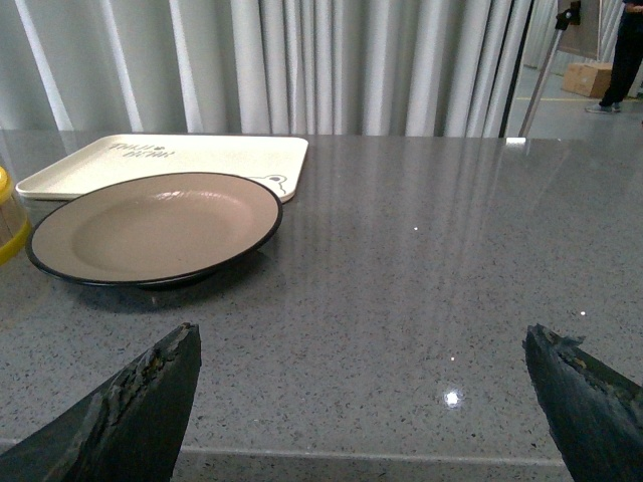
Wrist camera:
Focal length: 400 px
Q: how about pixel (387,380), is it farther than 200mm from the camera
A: yes
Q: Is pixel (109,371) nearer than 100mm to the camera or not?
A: no
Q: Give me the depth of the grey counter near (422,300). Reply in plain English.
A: Roughly 350mm from the viewpoint.
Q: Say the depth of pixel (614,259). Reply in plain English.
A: Approximately 409mm.
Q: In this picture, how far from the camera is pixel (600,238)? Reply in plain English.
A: Approximately 447mm.
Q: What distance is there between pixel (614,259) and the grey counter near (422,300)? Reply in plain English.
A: Roughly 225mm in a straight line.
